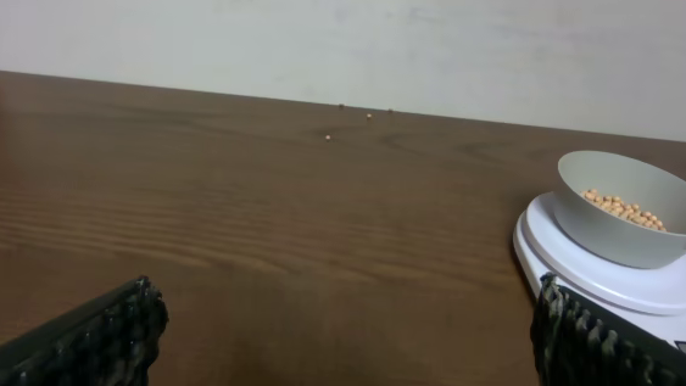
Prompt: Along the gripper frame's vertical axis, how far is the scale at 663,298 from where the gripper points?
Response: 0.138 metres down

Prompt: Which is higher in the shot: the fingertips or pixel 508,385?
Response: the fingertips

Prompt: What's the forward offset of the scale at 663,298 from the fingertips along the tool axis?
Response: 0.143 metres

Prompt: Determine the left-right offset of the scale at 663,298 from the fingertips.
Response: 0.228 metres right

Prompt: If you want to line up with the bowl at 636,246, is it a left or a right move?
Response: right

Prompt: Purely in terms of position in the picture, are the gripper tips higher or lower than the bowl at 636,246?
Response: lower

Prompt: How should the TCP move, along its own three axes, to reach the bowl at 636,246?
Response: 0.210 metres right / 0.106 metres down / 0.162 metres forward

